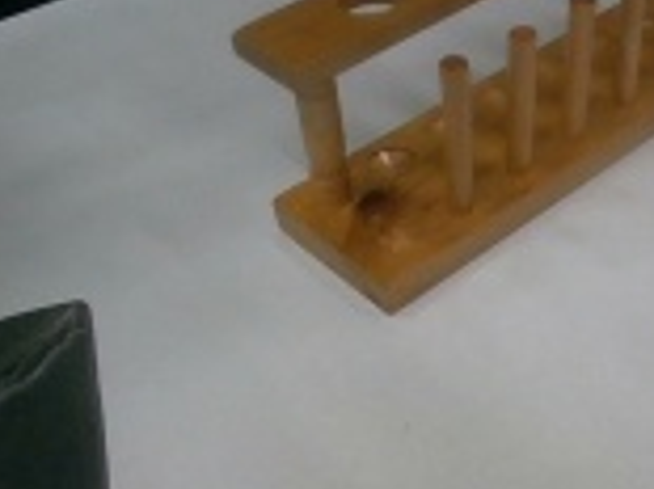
Query: Pixel x=116, y=179 — depth? Write numbers in words.
Result: Forty centimetres.
Query: Let me know how far beyond pixel x=626, y=377 pixel x=120, y=14 sits along the viewing direction. Write numbers in words.
Result: Twenty-four centimetres.
Query: Depth to the wooden rack at x=521, y=52, please. Write numbers in words.
Result: Thirty centimetres.
Query: Would you say pixel x=554, y=339 is behind pixel x=48, y=56, depth-wise, from the camera's view?
Result: No.
Query: What is the distance between the camera and pixel x=512, y=448? Write numbers in words.
Result: Twenty-seven centimetres.
Query: Depth of pixel x=356, y=158 from the viewer? Write numbers in words.
Result: Thirty-six centimetres.
Query: How far does pixel x=512, y=448 sit from the wooden rack at x=521, y=52? Write numbers in words.
Result: Thirteen centimetres.
